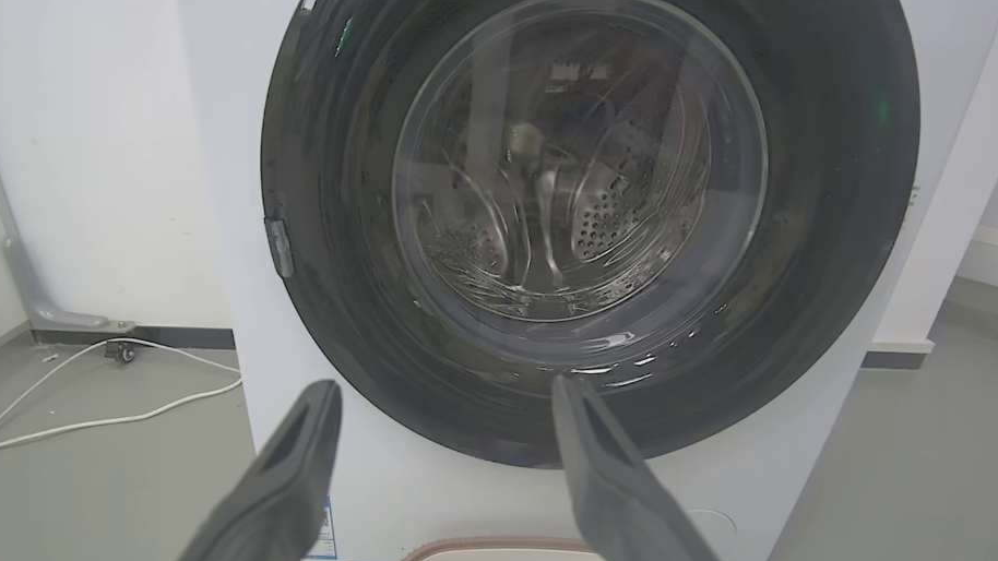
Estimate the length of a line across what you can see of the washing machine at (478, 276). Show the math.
Actual span ≈ 60.0 cm
Edge pixels: (224, 276), (895, 276)
Span in the image = 895 - 224 = 671 px
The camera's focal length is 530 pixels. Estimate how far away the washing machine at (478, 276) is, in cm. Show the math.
Distance = focal length × actual span / span in the image = 530 × 60.0 / 671 = 47.4 cm
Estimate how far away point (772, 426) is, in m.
0.549
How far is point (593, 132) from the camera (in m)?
0.453
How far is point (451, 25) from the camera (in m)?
0.374
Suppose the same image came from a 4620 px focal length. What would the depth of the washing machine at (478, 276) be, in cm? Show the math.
Distance = focal length × actual span / span in the image = 4620 × 60.0 / 671 = 413.1 cm
